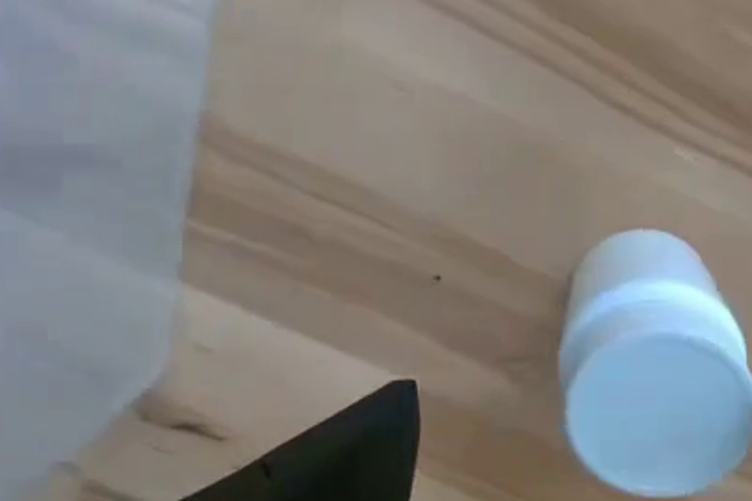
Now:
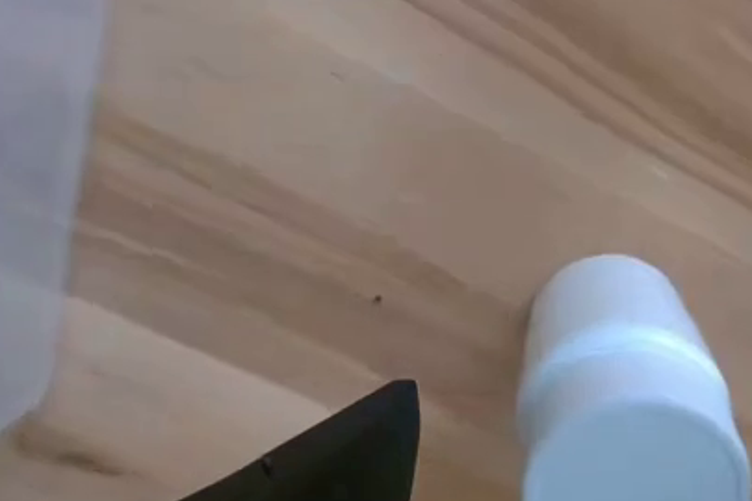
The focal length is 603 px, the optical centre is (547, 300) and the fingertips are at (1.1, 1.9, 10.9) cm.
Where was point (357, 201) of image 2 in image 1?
[418, 193]
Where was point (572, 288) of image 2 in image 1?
[606, 257]
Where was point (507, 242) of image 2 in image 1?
[548, 222]
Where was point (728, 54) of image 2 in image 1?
[736, 45]
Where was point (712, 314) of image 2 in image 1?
[732, 277]
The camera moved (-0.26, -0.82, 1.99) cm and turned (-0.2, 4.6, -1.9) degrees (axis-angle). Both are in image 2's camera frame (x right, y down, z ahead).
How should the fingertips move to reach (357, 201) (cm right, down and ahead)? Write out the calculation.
Match in image 1: (418, 193)
Lens distortion: small
With the camera's turn undone = (418, 193) rotated by (0.2, -4.6, 1.9) degrees = (370, 183)
Disparity in y = 183 - 201 = -18 px
Pixels from centre = 183 - 300 = -117 px
Depth = (focal length * move down - pixels from centre * move ahead) / disparity = (603 * (-0.82) - (-117) * 1.99) / (-18) = (-494.46 - (-232.83)) / (-18) = -261.63 / (-18) = 14.5 cm
Right of the camera = (x - centre x) * depth / focal length = (357 - 547) * 14.5 / 603 = -4.6 cm
Down from the camera = (y - centre y) * depth / focal length = (201 - 300) * 14.5 / 603 = -2.4 cm
From the fingertips = (right, down, depth) - fingertips = (-4.6, -2.4, 14.5) - (1.1, 1.9, 10.9) = (-5.7, -4.3, 3.6) cm
Between the fingers? no
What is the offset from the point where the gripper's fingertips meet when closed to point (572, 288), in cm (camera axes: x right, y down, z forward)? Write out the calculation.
Match in image 1: (606, 257)
Lens distortion: small
With the camera's turn undone = (606, 257) rotated by (0.2, -4.6, 1.9) degrees = (559, 256)
Disparity in y = 256 - 288 = -32 px
Pixels from centre = 256 - 300 = -44 px
Depth = (focal length * move down - pixels from centre * move ahead) / disparity = (603 * (-0.82) - (-44) * 1.99) / (-32) = (-494.46 - (-87.56)) / (-32) = -406.9 / (-32) = 12.7 cm
Right of the camera = (x - centre x) * depth / focal length = (572 - 547) * 12.7 / 603 = 0.5 cm
Down from the camera = (y - centre y) * depth / focal length = (288 - 300) * 12.7 / 603 = -0.3 cm
From the fingertips = (right, down, depth) - fingertips = (0.5, -0.3, 12.7) - (1.1, 1.9, 10.9) = (-0.6, -2.2, 1.8) cm
Between the fingers? no
